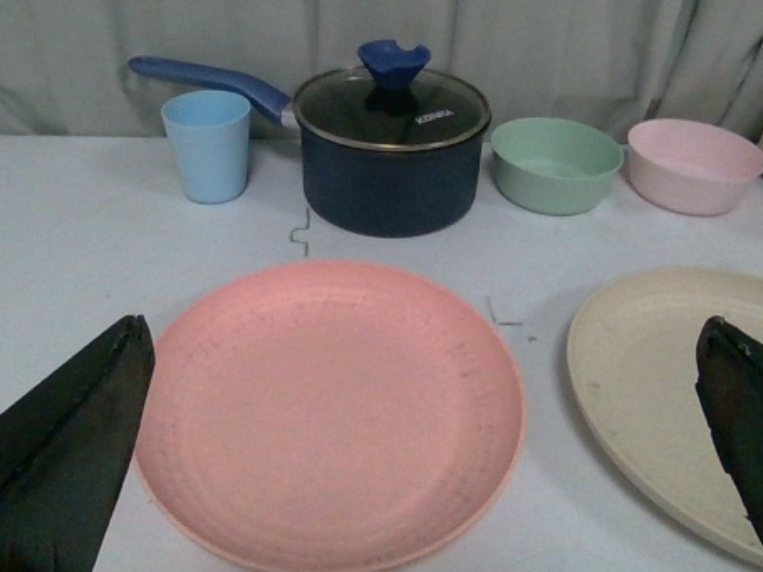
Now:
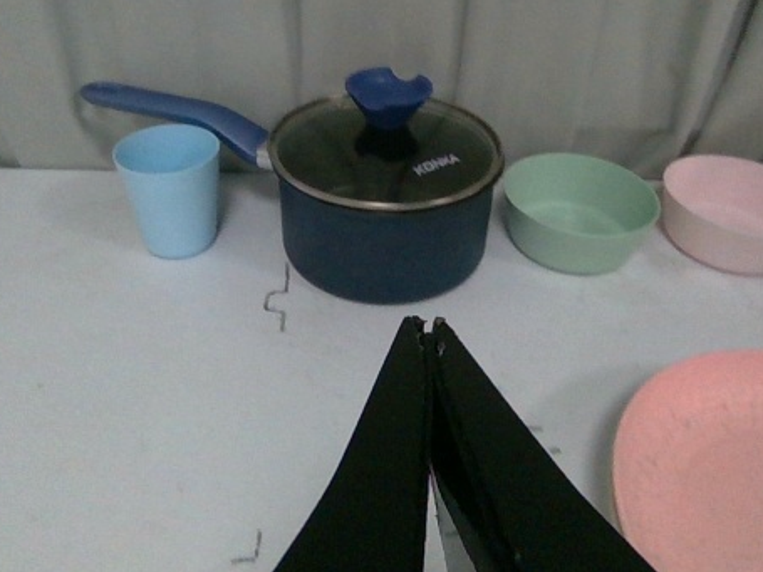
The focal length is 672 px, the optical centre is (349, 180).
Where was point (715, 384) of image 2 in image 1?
[661, 287]
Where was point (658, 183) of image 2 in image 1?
[624, 142]
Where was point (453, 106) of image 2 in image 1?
[448, 76]
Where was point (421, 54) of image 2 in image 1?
[421, 30]
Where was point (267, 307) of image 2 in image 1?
[292, 239]
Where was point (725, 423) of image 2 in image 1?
[668, 316]
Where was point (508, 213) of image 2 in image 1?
[495, 166]
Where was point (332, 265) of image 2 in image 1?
[347, 203]
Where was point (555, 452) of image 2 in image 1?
[532, 339]
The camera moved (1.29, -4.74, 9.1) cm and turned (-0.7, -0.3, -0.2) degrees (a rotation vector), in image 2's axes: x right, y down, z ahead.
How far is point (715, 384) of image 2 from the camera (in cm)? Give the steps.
Match in image 1: (661, 287)
Lens distortion: small
Corrected for the turn = (661, 287) rotated by (0.7, 0.3, 0.2) degrees = (664, 280)
Parallax in y = 280 - 384 = -104 px
Pixels from centre = 280 - 180 = 100 px
Depth = (focal length × move down - pixels from centre × move ahead) / parallax = (672 × (-4.74) - 100 × 9.1) / (-104) = (-3185.28 - 910) / (-104) = -4095.28 / (-104) = 39.4 cm
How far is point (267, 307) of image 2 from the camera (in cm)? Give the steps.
Match in image 1: (292, 239)
Lens distortion: small
Corrected for the turn = (292, 239) rotated by (0.7, 0.3, 0.2) degrees = (295, 231)
Parallax in y = 231 - 307 = -76 px
Pixels from centre = 231 - 180 = 51 px
Depth = (focal length × move down - pixels from centre × move ahead) / parallax = (672 × (-4.74) - 51 × 9.1) / (-76) = (-3185.28 - 464.1) / (-76) = -3649.38 / (-76) = 48.0 cm
